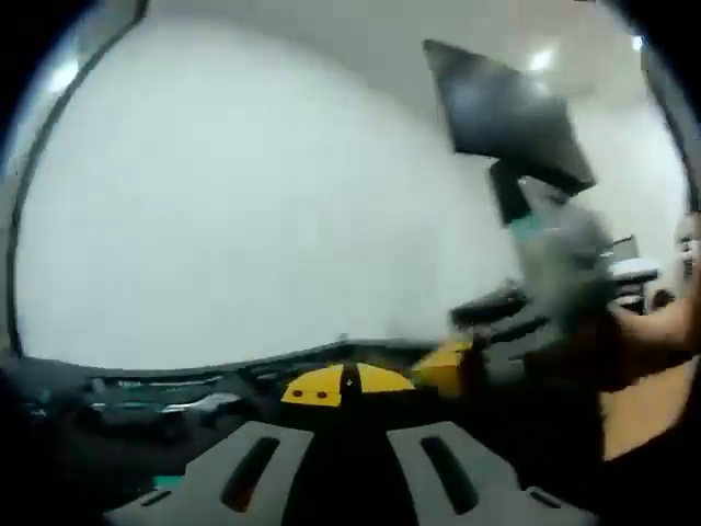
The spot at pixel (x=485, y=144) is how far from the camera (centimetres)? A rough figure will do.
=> 41 centimetres
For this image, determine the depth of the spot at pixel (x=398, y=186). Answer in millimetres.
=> 1148 millimetres
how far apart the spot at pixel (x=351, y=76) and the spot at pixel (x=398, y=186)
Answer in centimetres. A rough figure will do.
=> 91 centimetres
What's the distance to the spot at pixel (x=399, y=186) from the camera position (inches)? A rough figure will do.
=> 45 inches
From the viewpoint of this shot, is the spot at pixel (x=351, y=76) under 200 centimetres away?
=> yes
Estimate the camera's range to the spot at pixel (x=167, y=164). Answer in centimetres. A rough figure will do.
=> 48 centimetres
